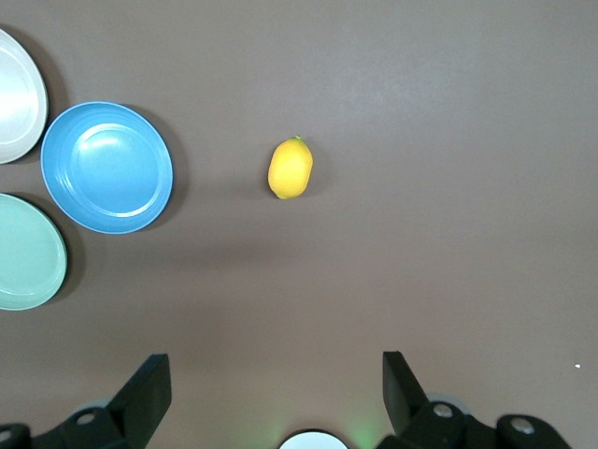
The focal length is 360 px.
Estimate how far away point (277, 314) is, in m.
0.624
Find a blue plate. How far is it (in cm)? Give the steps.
Position in the image: (106, 166)
Endpoints: (106, 102), (106, 233)
Size in pixels = 233 - 102 = 131 px
True size ≈ 19.8 cm
Depth = focal length · true size / size in pixels = 360 · 19.8 / 131 = 54.4 cm
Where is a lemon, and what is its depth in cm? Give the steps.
Position in the image: (291, 164)
Endpoints: (282, 198), (298, 135)
Size in pixels = √((298 - 282)² + (198 - 135)²) = 65 px
True size ≈ 9.4 cm
Depth = focal length · true size / size in pixels = 360 · 9.4 / 65 = 52.1 cm
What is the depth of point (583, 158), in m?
0.550
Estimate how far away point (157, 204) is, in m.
0.557
